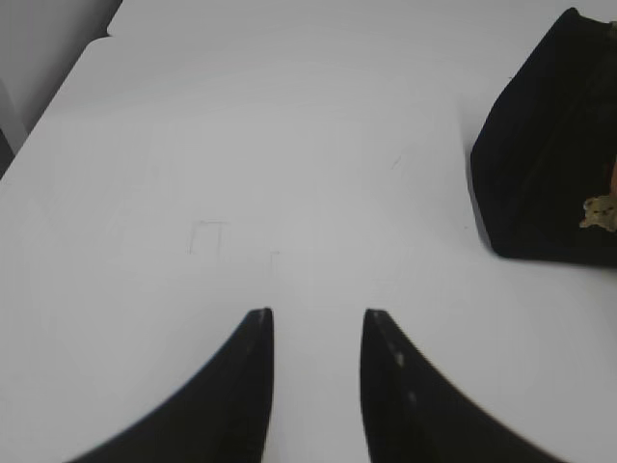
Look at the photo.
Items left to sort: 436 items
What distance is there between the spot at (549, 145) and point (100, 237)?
Around 12.0 inches.
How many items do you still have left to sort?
436 items
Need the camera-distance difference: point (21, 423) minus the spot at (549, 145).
Around -1.9 inches.
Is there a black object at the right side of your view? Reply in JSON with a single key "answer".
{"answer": "yes"}
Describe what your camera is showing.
A mostly empty white surface with two dark gripper fingers at the bottom and a black container-like object at the right edge, with something small and tan visible by it.
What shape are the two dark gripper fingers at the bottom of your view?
They are long wedges that narrow toward their tips.
